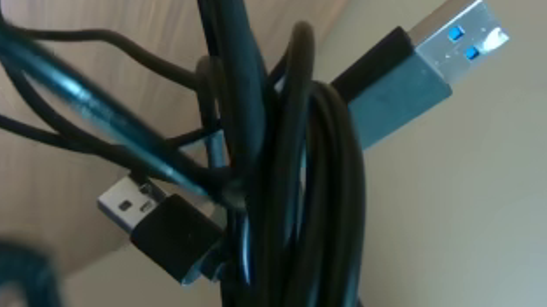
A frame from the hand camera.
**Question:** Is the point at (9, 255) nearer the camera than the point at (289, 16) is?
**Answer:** Yes

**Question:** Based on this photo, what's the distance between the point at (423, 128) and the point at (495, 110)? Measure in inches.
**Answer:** About 3.8 in.

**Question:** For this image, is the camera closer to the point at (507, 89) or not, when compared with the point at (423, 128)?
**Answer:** Yes

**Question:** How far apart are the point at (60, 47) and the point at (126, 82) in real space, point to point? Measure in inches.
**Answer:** About 3.9 in, straight-line.

